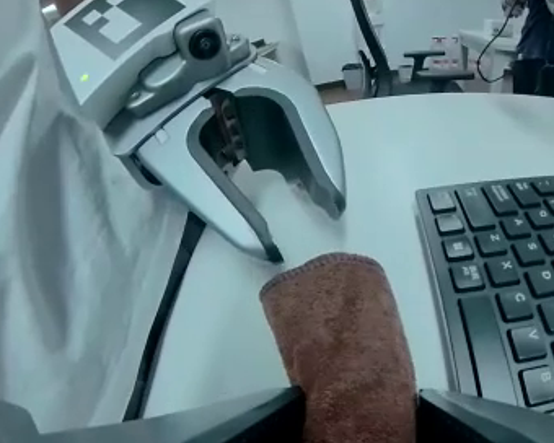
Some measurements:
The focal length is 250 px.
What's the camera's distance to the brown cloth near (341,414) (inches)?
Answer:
2.9 inches
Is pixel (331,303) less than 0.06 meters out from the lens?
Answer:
No
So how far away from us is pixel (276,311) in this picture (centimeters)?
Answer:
12.0 centimeters
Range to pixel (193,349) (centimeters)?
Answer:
16.2 centimeters
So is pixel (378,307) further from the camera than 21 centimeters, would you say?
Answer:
No
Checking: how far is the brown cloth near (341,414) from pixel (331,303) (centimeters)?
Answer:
4.8 centimeters
